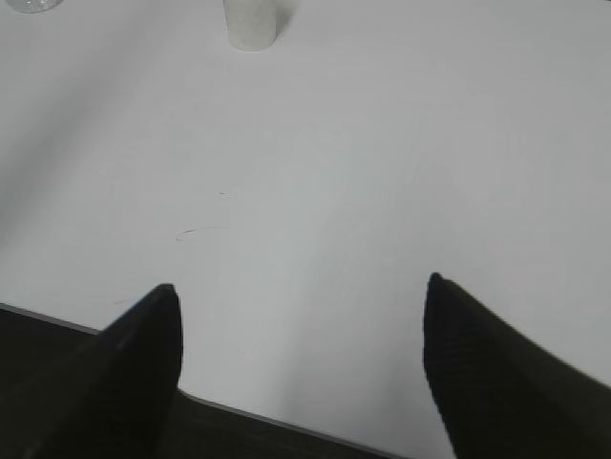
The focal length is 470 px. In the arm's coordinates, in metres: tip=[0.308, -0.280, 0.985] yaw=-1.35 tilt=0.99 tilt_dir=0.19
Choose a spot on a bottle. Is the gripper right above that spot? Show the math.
Bottle: pixel (251, 18)
Where the gripper would land: (284, 432)
Offset right in the image ≈ -0.036 m
Offset up in the image ≈ 0.389 m
Image right, in the arm's axes = (cos(yaw), sin(yaw)) = (cos(-1.35), sin(-1.35)) = (0.219, -0.976)
Image up, in the arm's axes = (-sin(yaw), cos(yaw)) = (0.976, 0.219)
Move = offset right × image right + offset up × image up = -0.036 × (0.219, -0.976) + 0.389 × (0.976, 0.219) = (0.372, 0.120) m
Goal = tip + move = (0.308, -0.280) + (0.372, 0.120) = (0.680, -0.160) m
Distance to move = √(0.372² + 0.120²) = 0.391 m
Lined up (within 0.02 m)? 0.391 ≥ 0.02, so no
